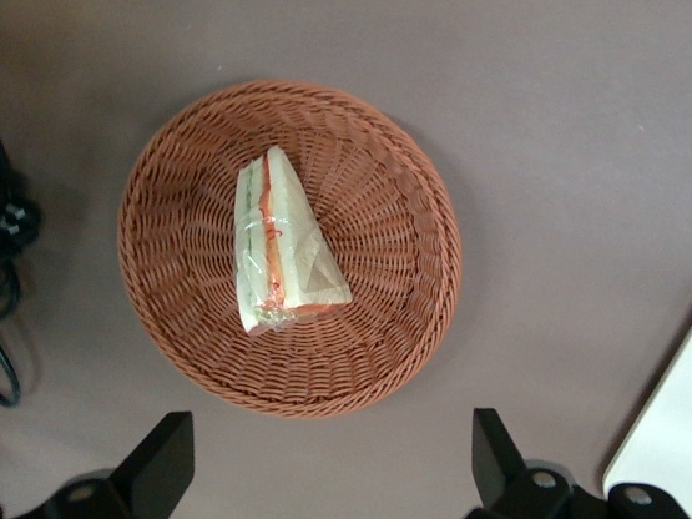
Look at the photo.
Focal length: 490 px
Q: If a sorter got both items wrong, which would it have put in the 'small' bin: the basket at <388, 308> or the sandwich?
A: the basket
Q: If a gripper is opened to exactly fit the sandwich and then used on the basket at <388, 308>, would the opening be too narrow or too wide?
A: too narrow
